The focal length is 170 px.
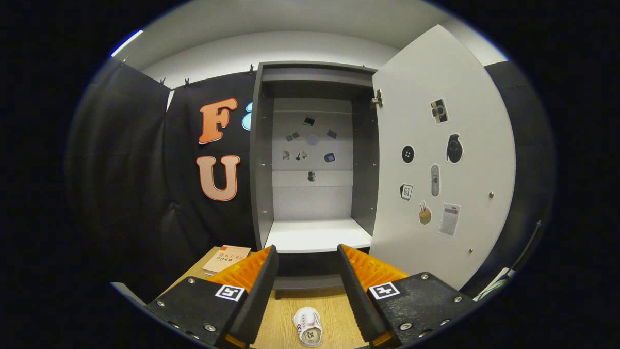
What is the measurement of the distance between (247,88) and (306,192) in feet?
2.415

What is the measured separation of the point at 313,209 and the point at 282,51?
1.274 meters

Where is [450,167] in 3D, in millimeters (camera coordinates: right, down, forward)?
(218, -14, 195)

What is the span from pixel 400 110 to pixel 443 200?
23.7 centimetres

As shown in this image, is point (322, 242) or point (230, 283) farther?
point (322, 242)

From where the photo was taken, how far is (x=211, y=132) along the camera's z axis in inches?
31.30

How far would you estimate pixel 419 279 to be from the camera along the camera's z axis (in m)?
0.063

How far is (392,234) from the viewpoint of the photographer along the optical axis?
35.2 cm

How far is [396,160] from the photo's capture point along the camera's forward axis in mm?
352

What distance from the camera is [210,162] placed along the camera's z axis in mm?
806

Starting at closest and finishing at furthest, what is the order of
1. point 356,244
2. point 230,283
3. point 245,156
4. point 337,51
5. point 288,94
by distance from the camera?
point 230,283 → point 356,244 → point 288,94 → point 245,156 → point 337,51

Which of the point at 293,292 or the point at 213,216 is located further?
the point at 213,216

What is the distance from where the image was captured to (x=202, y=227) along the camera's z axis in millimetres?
823

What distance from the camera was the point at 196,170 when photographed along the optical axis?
0.802 m

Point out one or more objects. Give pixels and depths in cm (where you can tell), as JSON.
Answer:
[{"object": "thin book", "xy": [226, 258], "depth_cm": 57.9}, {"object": "wood-grain floor", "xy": [335, 310]}, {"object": "shoe cabinet", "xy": [311, 155], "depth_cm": 70.1}, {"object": "small white shoe", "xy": [308, 326]}, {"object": "metal hinge", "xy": [377, 99], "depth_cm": 40.4}, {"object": "cabinet door", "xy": [469, 155]}]

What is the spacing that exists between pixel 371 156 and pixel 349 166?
0.198 m

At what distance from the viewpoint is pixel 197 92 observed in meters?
0.772

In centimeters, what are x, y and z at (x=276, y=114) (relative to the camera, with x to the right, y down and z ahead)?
(-14.2, -29.6, 67.5)
